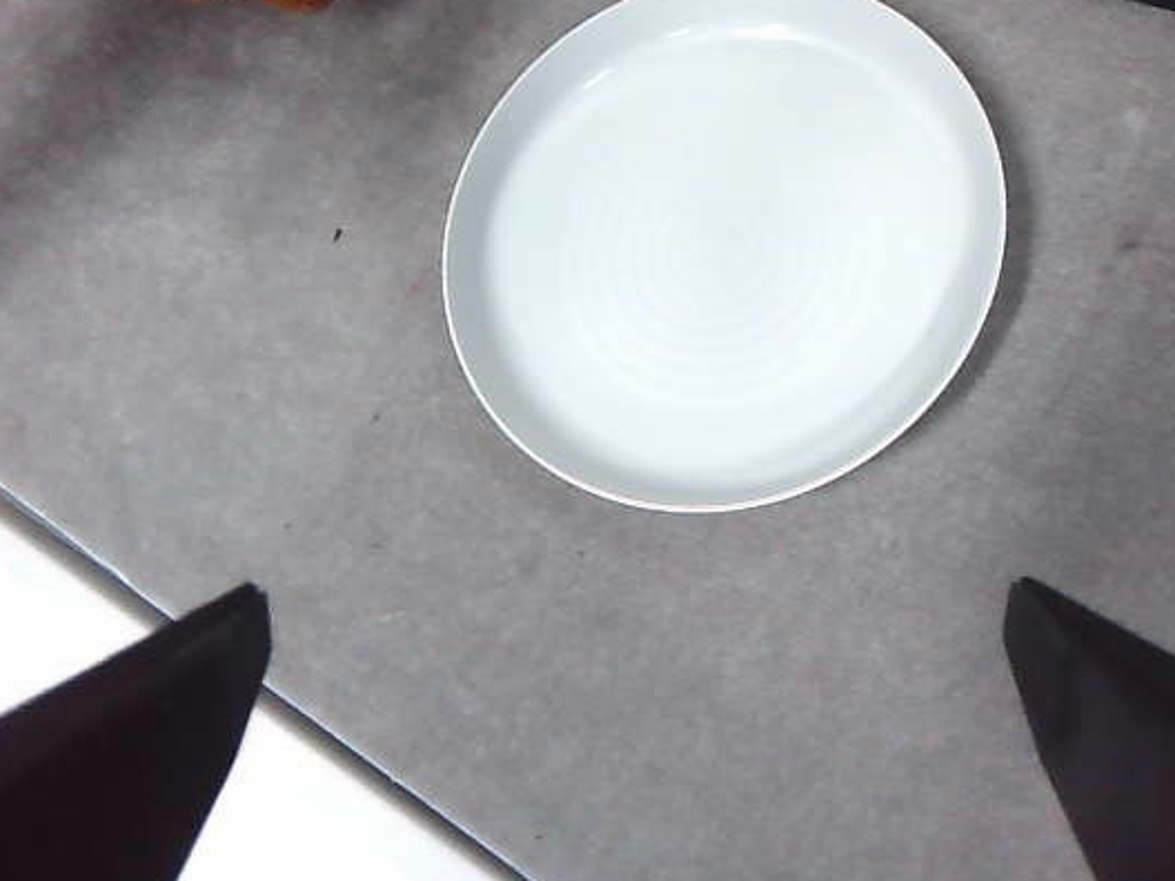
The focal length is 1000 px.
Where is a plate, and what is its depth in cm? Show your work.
Position in the image: (724, 225)
Opposite edges: (446, 242), (1002, 242)
Apparent span = 1002 - 446 = 556 px
True span ≈ 18.6 cm
Distance = focal length · true span / apparent span = 1000 · 18.6 / 556 = 33.5 cm
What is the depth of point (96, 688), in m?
0.095
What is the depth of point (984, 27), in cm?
33.2
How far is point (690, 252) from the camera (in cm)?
34.0
